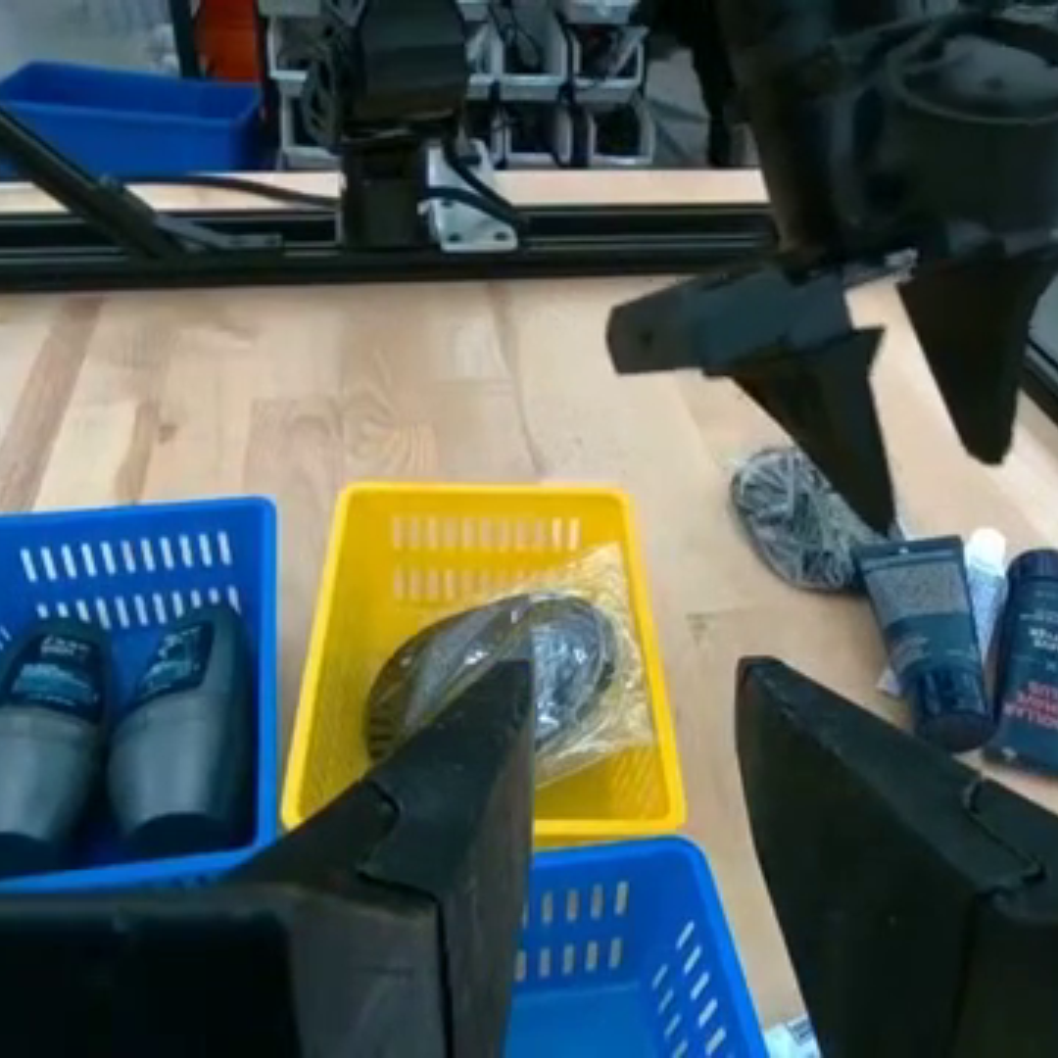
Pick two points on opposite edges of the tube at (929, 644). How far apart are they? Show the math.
Actual span ≈ 3.3 cm
Endpoints: (888, 653), (975, 636)
Span in the image = √((975 − 888)² + (653 − 636)²) = 89 px
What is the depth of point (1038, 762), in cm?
35.4
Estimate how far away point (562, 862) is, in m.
0.26
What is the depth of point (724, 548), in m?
0.44
